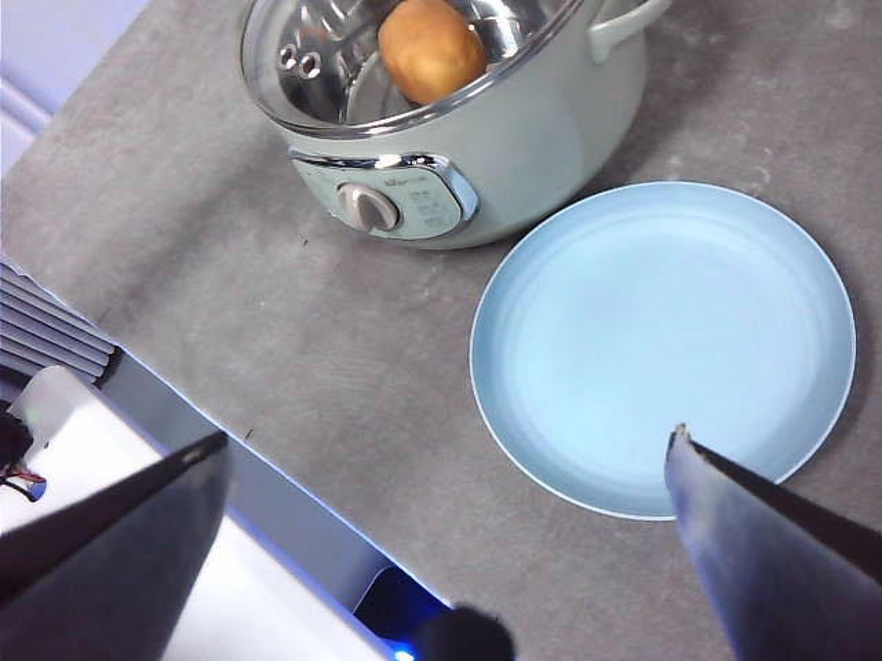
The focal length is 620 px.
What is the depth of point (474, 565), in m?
0.347
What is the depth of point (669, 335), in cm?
35.8
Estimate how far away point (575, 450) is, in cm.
34.7
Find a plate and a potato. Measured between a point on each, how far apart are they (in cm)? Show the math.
Plate: pixel (662, 346), depth ~ 35.6 cm
Potato: pixel (430, 47), depth ~ 38.8 cm
Difference across the image ~ 22.8 cm
Depth difference = 38.8 - 35.6 = 3.2 cm
Distance = sqrt(difference across the image**2 + depth difference**2) = sqrt(22.8**2 + 3.2**2) = 23.0 cm
